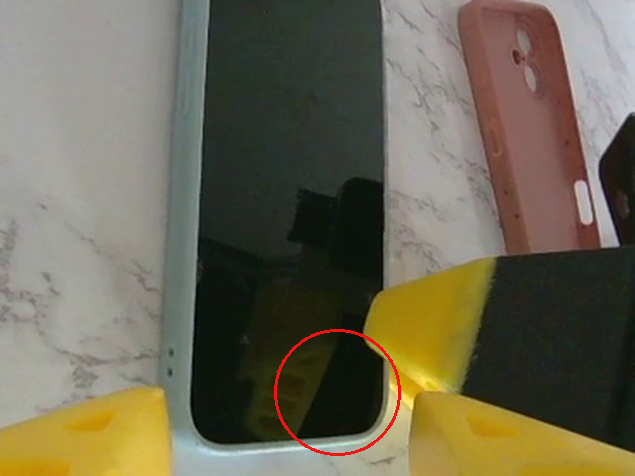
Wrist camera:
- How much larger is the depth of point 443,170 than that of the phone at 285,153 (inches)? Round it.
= 3
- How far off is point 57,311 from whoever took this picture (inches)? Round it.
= 6
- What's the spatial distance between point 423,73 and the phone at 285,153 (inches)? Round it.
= 4
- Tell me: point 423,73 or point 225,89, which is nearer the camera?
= point 225,89
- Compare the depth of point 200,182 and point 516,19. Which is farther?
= point 516,19
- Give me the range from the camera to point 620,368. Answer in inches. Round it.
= 6
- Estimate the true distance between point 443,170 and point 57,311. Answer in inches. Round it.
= 6
